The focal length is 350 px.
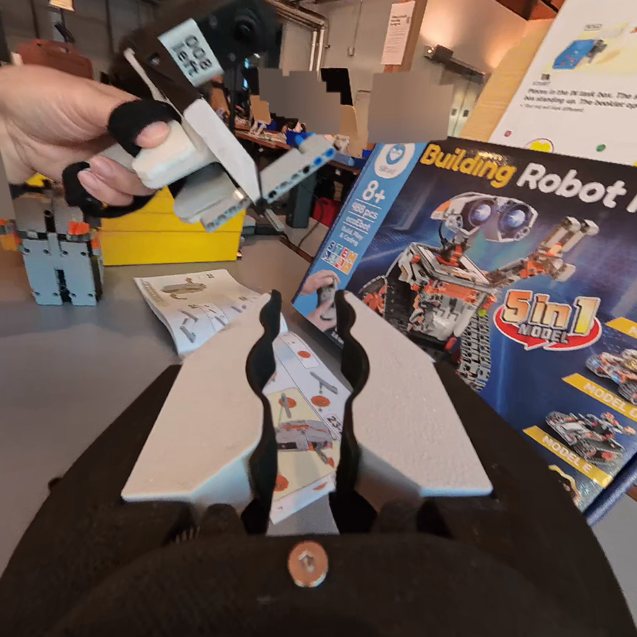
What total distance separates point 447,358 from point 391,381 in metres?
0.208

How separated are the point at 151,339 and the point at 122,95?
0.698 ft

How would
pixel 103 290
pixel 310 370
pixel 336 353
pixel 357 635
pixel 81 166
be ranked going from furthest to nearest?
pixel 103 290 → pixel 336 353 → pixel 310 370 → pixel 81 166 → pixel 357 635

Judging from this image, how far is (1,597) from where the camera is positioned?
0.049 meters

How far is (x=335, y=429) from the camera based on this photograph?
0.284 m

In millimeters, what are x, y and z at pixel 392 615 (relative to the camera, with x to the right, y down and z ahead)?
(10, 39, 45)

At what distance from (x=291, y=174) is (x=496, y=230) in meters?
0.173

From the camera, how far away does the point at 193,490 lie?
0.063 metres

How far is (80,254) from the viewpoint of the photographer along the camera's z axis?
0.353 m

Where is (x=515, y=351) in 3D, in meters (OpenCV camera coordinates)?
(0.140, 0.024, 0.247)

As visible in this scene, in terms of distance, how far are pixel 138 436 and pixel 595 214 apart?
0.289 m

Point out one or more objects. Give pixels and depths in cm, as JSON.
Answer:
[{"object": "open instruction booklet", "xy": [205, 303], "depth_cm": 39.5}, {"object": "yellow bin", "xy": [169, 236], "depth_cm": 48.7}, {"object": "robot kit box", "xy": [526, 290], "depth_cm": 25.0}, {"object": "beam", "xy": [294, 170], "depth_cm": 19.6}]

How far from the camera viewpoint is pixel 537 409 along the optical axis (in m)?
0.232

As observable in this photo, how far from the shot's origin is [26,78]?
204mm

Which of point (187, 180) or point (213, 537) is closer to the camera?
point (213, 537)

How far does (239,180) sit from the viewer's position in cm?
19.0

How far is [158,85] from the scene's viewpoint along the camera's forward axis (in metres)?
0.202

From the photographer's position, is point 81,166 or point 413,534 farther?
point 81,166
